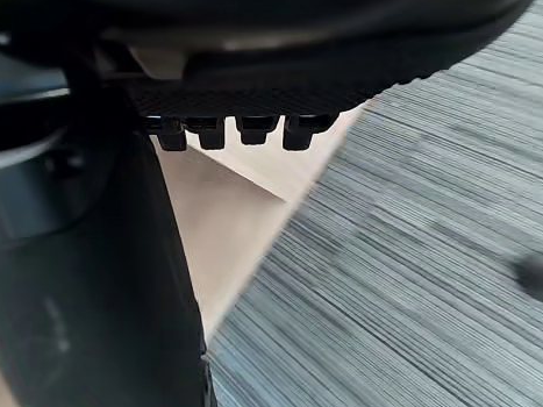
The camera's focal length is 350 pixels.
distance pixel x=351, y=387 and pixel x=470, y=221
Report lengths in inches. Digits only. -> 12.8
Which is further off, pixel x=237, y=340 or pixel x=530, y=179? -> pixel x=237, y=340
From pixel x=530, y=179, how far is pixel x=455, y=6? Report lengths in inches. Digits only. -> 24.1
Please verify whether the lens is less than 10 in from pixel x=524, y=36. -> No.
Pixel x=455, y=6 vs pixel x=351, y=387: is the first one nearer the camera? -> Yes.
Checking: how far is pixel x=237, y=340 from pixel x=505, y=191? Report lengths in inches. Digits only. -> 20.4
